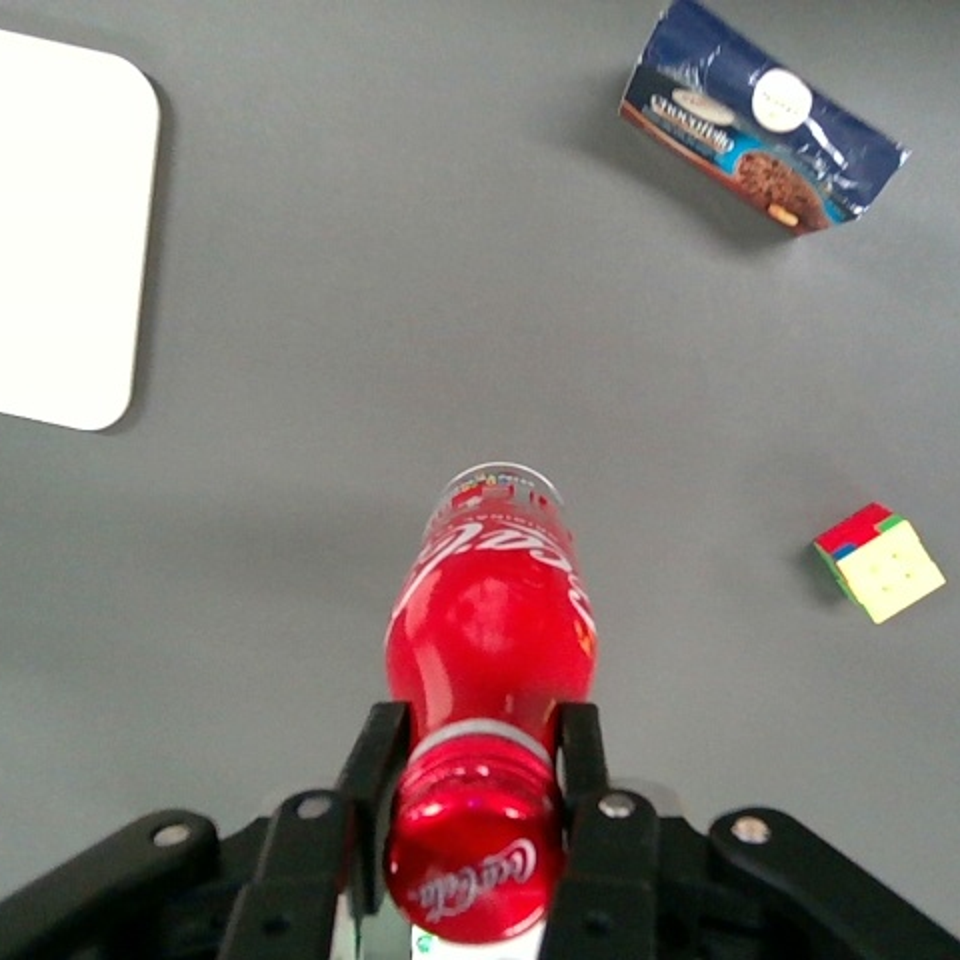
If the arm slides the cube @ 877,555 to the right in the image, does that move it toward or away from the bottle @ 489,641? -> Away from
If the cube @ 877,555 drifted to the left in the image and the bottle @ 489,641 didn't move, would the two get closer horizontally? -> Yes
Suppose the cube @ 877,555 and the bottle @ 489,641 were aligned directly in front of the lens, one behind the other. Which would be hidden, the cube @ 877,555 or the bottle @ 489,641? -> The cube
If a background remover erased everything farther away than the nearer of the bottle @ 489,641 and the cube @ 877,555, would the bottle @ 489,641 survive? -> Yes
